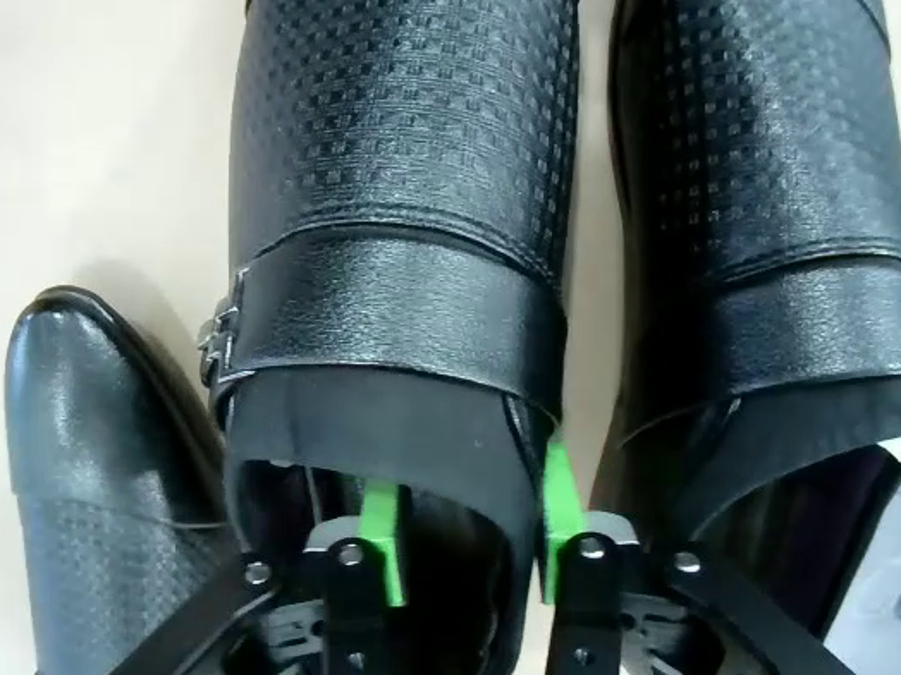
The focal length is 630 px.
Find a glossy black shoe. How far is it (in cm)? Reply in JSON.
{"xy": [386, 344], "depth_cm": 10.1}
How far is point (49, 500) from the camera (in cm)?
16.5
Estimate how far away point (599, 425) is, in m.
0.208
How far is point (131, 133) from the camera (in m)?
0.173
